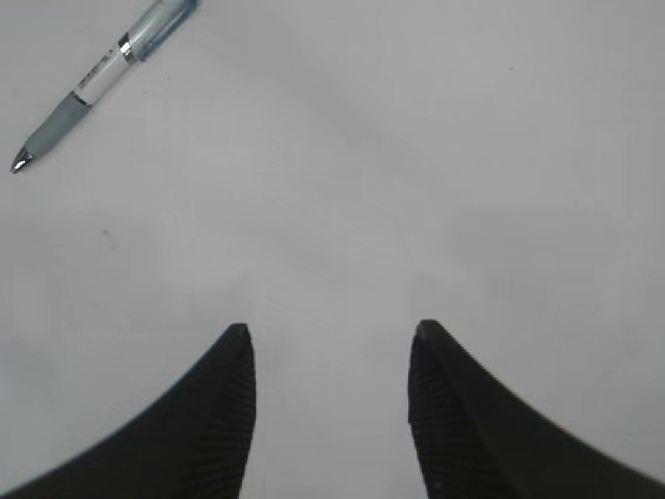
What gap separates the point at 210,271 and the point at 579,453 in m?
0.25

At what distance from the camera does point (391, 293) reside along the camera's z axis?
0.30 metres

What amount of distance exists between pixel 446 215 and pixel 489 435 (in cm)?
22.8

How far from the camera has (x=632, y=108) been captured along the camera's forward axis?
0.944ft

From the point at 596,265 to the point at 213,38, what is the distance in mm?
254

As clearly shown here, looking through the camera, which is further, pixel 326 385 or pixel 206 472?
pixel 326 385

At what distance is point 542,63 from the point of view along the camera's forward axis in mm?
282

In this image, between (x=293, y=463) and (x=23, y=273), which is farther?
(x=293, y=463)

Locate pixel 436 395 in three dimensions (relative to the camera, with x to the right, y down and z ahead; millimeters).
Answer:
(19, 31, 96)

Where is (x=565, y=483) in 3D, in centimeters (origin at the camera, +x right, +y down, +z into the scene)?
(2.7, 3.0, 6.1)

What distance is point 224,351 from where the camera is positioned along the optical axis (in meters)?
0.10

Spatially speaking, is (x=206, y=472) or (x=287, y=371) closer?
(x=206, y=472)

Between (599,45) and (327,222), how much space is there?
17.8 cm

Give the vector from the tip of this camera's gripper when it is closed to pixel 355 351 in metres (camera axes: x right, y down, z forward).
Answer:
(0.014, 0.049, 0.188)

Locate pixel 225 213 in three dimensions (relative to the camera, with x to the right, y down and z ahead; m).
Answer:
(-0.062, -0.009, 0.289)

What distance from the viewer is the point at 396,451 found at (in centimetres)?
32.5

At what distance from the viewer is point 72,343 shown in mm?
301

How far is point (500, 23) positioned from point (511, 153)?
70mm

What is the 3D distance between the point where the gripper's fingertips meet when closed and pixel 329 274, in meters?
0.18

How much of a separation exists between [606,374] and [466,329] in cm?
9.5

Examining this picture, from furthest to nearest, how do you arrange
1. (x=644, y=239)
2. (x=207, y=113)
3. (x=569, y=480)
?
(x=644, y=239) > (x=207, y=113) > (x=569, y=480)

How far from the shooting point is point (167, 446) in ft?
0.23

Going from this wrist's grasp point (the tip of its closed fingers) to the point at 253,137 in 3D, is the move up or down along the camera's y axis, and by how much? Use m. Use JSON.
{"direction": "up", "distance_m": 0.076}

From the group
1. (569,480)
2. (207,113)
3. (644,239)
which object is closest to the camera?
(569,480)

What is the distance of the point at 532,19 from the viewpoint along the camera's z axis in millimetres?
277

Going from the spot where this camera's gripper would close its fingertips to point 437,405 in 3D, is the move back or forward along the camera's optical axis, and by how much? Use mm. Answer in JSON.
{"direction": "back", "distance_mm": 25}

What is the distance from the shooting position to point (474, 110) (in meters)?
0.28
